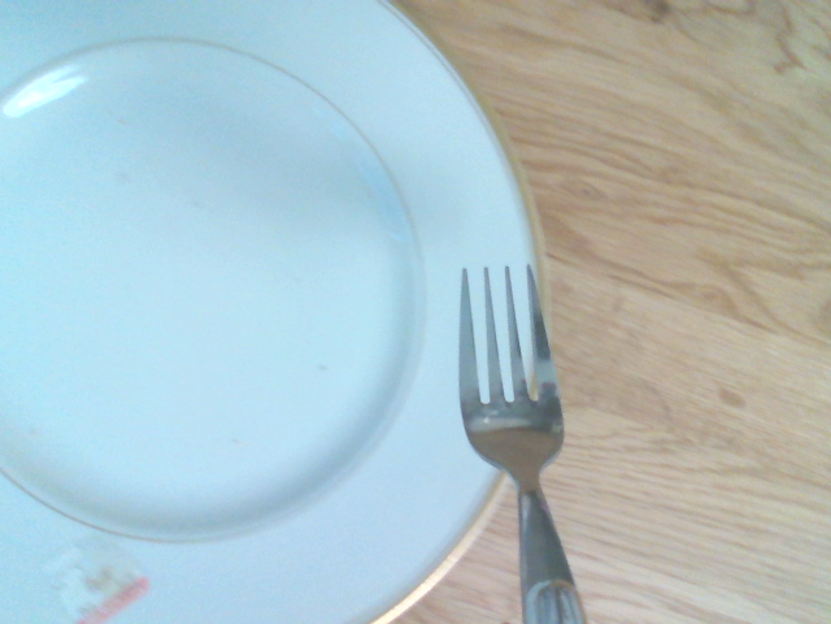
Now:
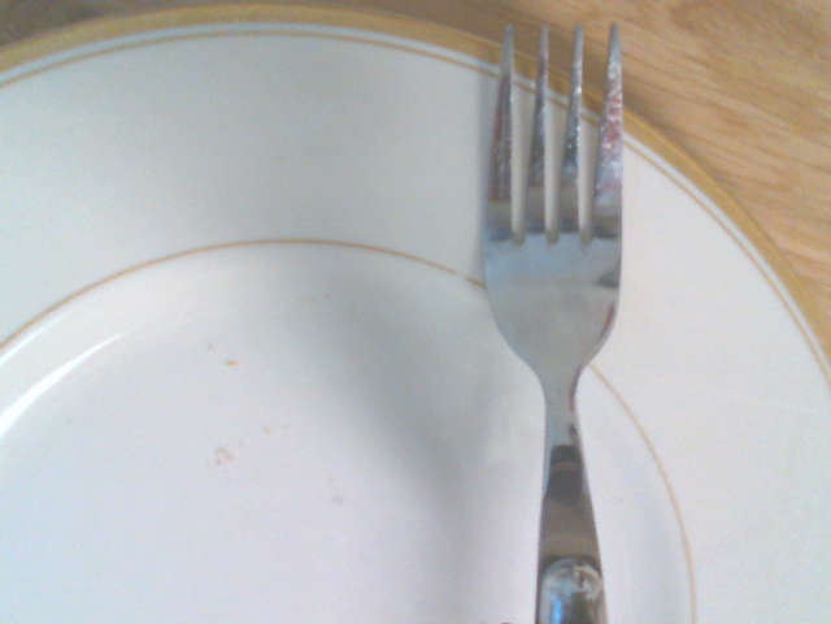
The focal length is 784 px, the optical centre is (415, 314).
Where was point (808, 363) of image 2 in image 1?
[464, 98]
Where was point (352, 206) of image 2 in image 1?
[181, 18]
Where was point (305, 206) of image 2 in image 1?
[154, 20]
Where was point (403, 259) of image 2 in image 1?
[215, 51]
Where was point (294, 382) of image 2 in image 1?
[157, 128]
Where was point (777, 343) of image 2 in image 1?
[443, 87]
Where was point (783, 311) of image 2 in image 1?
[444, 68]
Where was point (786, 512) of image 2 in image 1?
[465, 189]
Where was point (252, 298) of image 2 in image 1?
[129, 79]
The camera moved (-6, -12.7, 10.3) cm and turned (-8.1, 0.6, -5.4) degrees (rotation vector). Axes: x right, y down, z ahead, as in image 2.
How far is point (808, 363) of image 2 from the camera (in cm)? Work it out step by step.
In image 1: (464, 98)
Lens distortion: small
Corrected for the turn = (464, 98) rotated by (8.1, -0.6, 5.4) degrees = (485, -21)
Disparity in y = -21 - 363 = -384 px
Pixels from centre = -21 - 314 = -335 px
Depth = (focal length * move down - pixels from centre * move ahead) / disparity = (784 * (-12.7) - (-335) * 10.3) / (-384) = (-9956.8 - (-3450.5)) / (-384) = -6506.3 / (-384) = 16.9 cm
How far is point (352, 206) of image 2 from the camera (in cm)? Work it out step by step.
In image 1: (181, 18)
Lens distortion: small
Corrected for the turn = (181, 18) rotated by (8.1, -0.6, 5.4) degrees = (192, -141)
Disparity in y = -141 - 206 = -347 px
Pixels from centre = -141 - 314 = -455 px
Depth = (focal length * move down - pixels from centre * move ahead) / disparity = (784 * (-12.7) - (-455) * 10.3) / (-347) = (-9956.8 - (-4686.5)) / (-347) = -5270.3 / (-347) = 15.2 cm
